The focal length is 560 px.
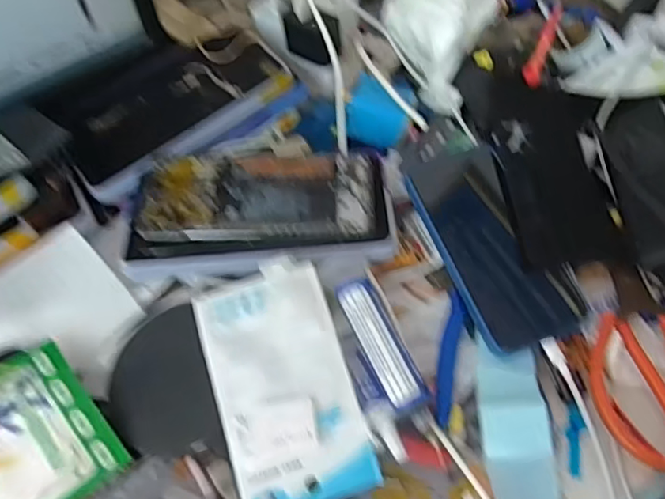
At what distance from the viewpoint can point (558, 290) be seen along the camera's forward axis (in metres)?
0.39

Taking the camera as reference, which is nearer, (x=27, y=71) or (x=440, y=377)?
(x=440, y=377)

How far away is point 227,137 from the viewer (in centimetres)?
48.0

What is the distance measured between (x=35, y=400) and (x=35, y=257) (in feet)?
0.33

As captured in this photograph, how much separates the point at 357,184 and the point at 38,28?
26.7 centimetres

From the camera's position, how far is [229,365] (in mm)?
355

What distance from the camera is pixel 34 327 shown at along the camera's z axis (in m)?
0.41

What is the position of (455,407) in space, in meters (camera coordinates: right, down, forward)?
(0.079, 0.101, 0.354)

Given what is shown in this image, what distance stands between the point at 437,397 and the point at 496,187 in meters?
0.17

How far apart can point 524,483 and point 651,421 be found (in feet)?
0.35

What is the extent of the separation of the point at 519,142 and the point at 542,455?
0.786ft

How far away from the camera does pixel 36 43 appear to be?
1.482 feet

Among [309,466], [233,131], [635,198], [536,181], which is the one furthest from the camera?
[233,131]

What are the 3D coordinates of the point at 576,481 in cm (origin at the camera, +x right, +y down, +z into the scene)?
(15.4, 14.7, 34.3)

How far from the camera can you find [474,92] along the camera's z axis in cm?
49.4

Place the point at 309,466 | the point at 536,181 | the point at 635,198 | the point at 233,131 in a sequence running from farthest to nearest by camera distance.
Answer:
the point at 233,131, the point at 536,181, the point at 635,198, the point at 309,466

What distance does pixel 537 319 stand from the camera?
1.260 ft

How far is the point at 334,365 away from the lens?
34.9 centimetres

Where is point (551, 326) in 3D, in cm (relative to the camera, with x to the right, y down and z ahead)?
(15.5, 5.5, 38.1)

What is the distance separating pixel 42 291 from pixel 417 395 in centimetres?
26.9

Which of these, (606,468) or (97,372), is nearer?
(606,468)

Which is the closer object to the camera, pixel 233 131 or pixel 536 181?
pixel 536 181

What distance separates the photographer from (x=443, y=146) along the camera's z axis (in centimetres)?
45.6
